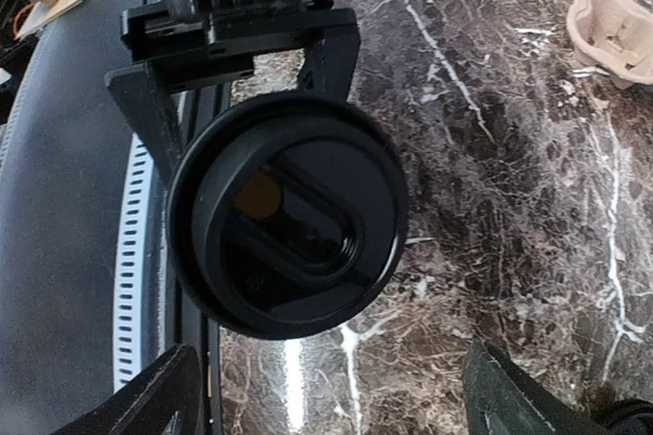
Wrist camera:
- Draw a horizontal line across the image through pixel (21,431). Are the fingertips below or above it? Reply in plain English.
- In the image, the fingertips are above pixel (21,431).
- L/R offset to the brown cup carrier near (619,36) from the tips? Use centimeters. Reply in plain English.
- 29.1 centimeters right or so.
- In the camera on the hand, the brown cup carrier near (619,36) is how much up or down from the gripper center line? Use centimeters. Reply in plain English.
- I'd say 10.0 centimeters up.
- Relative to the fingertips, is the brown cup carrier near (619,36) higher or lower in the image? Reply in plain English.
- The brown cup carrier near (619,36) is higher in the image.
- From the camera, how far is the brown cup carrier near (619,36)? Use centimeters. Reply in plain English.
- Looks like 27.5 centimeters.
